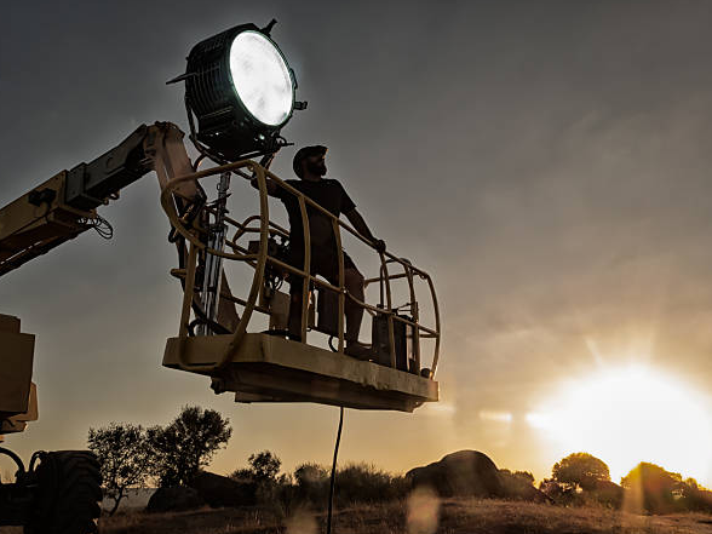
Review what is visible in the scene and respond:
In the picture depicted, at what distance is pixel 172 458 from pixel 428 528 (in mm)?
26824

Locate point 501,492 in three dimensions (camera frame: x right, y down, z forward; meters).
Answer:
(4.56, 7.04, 20.07)

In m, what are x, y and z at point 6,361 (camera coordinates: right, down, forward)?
(-3.65, 0.99, 6.69)

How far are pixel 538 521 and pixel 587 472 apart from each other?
20.5 metres

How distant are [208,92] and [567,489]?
2277 cm

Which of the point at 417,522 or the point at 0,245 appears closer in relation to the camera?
the point at 0,245

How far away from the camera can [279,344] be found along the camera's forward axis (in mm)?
4271

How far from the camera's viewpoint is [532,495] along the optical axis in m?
20.0

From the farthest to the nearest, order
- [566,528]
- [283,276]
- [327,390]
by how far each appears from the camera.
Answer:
[566,528] > [283,276] > [327,390]

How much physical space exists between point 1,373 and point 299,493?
17.4 m

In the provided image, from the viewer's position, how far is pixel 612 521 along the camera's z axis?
13.0m

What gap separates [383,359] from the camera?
18.6ft

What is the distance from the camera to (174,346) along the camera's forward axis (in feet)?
14.4

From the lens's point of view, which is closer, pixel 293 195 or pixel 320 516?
pixel 293 195

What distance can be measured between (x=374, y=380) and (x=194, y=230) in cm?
207

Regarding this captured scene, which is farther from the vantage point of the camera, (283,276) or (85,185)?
(85,185)

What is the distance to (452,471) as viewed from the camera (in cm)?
2058

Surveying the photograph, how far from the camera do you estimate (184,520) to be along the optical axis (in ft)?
61.6

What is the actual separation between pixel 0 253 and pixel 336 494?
15169 millimetres

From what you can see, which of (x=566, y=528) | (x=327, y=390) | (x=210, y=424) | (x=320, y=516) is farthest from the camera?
(x=210, y=424)

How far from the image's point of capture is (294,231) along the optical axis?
5792 mm

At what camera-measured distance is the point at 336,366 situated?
4.84 metres

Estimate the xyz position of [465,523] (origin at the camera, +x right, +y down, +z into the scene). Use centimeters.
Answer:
(213, 499, 1248)
